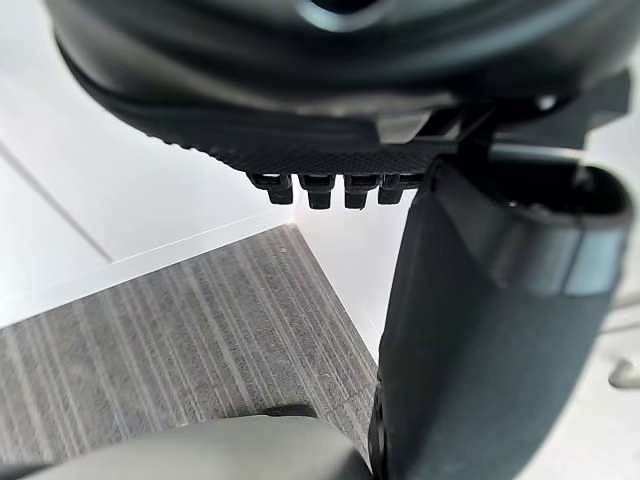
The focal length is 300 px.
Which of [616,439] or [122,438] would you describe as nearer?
[616,439]

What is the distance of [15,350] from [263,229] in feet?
1.698

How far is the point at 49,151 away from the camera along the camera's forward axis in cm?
29.7

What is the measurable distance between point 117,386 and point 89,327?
0.130 m

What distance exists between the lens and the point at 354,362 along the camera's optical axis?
26.84 inches

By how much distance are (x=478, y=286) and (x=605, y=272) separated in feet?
0.047

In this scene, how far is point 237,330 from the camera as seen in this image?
2.126ft

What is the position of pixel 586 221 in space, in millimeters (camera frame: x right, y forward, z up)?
(30, 35, 4)

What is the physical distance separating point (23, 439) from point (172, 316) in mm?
301

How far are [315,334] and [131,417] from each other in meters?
0.376

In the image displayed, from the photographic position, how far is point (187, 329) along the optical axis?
0.626 metres

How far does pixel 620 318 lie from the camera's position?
233mm

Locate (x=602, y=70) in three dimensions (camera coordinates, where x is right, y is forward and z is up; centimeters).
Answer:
(4.3, 4.7, 3.0)

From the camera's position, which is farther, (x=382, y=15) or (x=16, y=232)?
(x=16, y=232)

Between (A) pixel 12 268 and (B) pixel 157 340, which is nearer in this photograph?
(A) pixel 12 268

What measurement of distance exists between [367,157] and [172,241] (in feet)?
1.985

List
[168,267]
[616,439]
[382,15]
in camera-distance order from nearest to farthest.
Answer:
[382,15] < [616,439] < [168,267]

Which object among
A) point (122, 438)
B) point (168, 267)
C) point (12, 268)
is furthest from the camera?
point (168, 267)

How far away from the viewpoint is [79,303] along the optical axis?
1.953 ft

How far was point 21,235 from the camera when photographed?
0.375 m

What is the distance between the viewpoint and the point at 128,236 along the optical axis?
1.621 feet

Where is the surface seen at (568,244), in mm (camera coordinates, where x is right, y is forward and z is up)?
(28, 35, 1)

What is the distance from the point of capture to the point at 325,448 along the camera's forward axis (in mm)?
71
